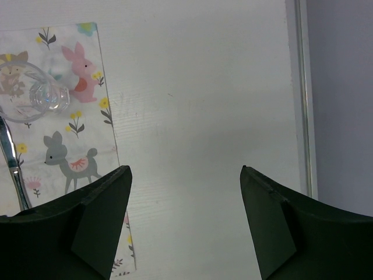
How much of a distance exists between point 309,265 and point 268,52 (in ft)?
1.037

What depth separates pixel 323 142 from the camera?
0.355m

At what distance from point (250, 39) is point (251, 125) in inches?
4.75

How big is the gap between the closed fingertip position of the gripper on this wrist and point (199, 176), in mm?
188

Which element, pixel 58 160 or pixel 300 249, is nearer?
pixel 300 249

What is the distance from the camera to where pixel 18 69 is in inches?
11.59

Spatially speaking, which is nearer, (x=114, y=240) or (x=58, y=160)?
(x=114, y=240)

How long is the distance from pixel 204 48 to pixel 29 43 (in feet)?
0.750

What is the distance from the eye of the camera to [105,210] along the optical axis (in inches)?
4.12

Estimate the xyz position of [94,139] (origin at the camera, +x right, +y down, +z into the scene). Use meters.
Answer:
(-0.123, 0.000, 0.313)

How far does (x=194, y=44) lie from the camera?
1.030 feet

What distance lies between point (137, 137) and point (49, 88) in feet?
0.427

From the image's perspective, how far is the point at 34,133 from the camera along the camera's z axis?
305 mm

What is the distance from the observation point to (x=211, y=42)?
1.036 ft

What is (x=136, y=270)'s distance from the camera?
338 mm

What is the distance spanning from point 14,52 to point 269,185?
0.345 m

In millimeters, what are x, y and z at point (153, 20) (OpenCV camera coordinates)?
(-42, -158, 305)

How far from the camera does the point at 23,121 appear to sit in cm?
30.2

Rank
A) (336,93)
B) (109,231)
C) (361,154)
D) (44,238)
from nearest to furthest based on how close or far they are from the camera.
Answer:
(44,238), (109,231), (361,154), (336,93)

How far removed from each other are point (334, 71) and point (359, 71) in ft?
0.119

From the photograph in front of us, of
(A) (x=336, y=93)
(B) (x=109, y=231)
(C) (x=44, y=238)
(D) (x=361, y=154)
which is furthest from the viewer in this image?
(A) (x=336, y=93)

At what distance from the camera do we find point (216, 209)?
34.0cm

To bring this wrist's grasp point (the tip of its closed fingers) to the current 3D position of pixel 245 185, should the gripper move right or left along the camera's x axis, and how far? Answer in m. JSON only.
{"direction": "right", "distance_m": 0.036}

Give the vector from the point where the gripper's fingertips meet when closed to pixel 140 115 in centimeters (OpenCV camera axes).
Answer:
(-6.1, -5.3, 16.7)

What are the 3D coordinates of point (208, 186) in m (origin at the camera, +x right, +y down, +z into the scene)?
(0.036, 0.070, 0.336)

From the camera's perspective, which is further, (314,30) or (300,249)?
(314,30)

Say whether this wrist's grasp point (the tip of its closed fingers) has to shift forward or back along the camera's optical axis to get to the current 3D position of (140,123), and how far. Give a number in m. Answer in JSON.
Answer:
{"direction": "forward", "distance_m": 0.168}
